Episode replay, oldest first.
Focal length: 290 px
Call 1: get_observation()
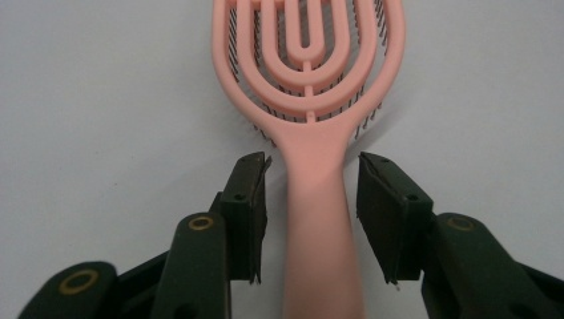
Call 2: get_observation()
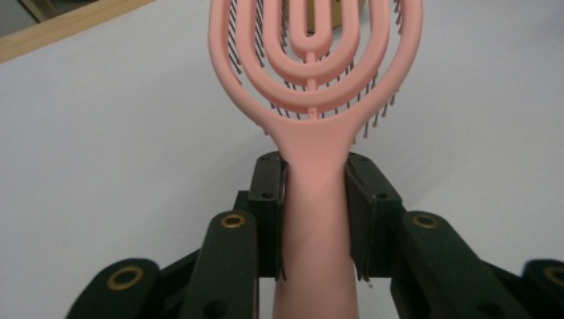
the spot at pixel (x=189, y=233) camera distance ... 0.182 metres
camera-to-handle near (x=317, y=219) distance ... 0.079 metres
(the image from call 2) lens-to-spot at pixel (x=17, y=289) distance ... 0.171 metres
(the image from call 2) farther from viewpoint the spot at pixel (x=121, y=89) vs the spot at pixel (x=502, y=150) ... the spot at pixel (x=121, y=89)
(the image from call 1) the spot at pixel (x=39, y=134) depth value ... 0.136 metres
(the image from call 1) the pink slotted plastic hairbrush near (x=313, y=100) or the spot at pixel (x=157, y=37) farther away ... the spot at pixel (x=157, y=37)
